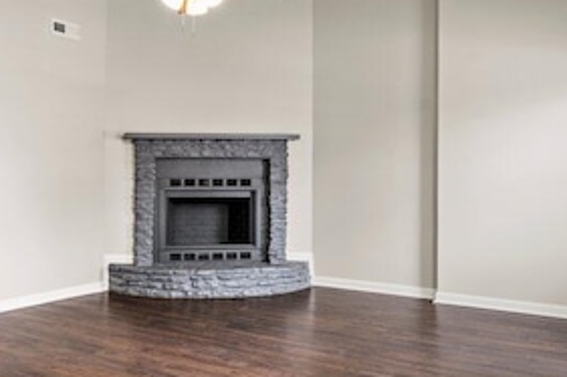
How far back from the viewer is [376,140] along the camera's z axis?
656cm

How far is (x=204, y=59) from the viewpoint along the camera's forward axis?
20.9 feet

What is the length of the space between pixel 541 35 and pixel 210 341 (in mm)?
3755

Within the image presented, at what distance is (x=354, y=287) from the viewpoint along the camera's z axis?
21.7 feet

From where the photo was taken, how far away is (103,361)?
3856mm

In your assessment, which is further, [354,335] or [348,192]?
[348,192]

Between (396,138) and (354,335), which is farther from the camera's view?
(396,138)

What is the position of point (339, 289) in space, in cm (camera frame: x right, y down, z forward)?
(51, 100, 660)

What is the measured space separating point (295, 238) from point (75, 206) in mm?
2306

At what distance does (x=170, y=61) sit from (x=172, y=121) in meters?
0.61

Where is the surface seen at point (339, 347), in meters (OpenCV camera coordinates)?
(0.34, 1.08, 4.50)

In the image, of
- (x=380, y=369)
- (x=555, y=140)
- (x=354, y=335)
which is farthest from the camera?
(x=555, y=140)

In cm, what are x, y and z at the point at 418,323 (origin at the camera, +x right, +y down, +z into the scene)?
(100, 105, 533)

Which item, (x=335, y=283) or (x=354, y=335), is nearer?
(x=354, y=335)

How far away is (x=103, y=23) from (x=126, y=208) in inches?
73.2

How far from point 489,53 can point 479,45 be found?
0.11 meters

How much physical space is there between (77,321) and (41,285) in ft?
2.60

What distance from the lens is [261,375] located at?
3787mm

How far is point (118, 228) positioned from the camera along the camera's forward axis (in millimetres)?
6117

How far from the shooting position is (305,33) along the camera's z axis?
22.1 feet

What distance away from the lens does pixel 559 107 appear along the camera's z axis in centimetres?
578

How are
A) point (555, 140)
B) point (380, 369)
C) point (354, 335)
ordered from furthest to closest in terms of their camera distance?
point (555, 140) → point (354, 335) → point (380, 369)

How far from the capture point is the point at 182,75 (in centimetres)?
631
